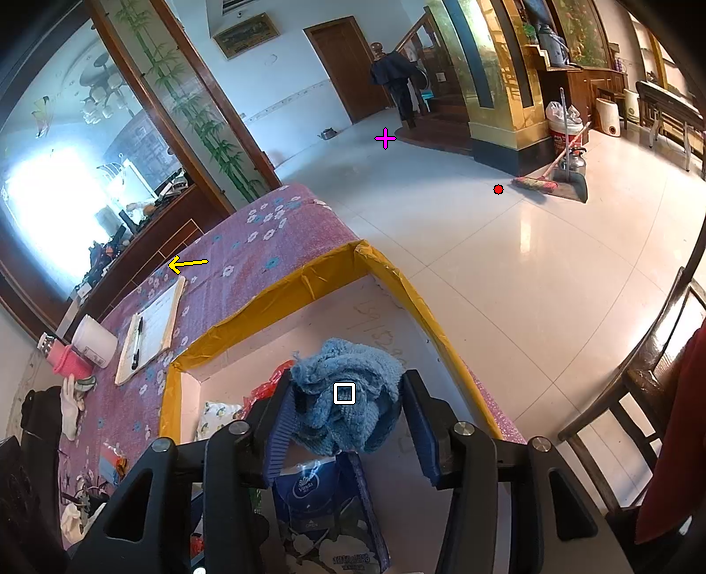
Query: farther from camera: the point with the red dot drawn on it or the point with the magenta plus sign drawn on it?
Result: the point with the magenta plus sign drawn on it
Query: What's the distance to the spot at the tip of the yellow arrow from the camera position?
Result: roughly 0.53 m
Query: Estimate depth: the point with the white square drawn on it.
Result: roughly 0.10 m
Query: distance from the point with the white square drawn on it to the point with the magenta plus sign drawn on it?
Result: roughly 3.39 m
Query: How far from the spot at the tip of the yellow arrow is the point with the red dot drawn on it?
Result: roughly 1.76 m
